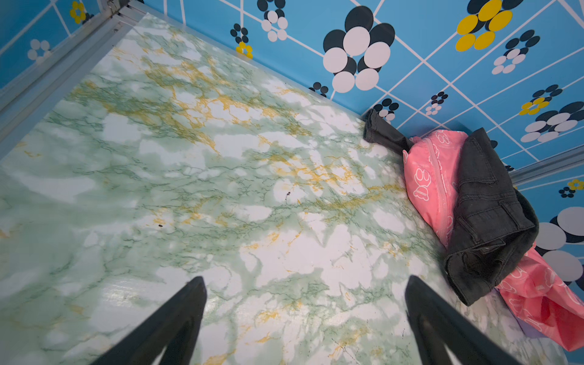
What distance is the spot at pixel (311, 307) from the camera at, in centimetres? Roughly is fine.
Approx. 29 centimetres.

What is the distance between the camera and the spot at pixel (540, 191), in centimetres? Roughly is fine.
Approx. 67 centimetres.

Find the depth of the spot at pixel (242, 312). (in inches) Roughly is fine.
Approx. 10 inches.

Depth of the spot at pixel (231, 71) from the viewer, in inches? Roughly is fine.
Approx. 16 inches.

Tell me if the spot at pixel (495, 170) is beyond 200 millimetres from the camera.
Yes.

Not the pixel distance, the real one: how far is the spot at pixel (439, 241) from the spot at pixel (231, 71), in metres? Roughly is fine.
Approx. 0.57 metres.

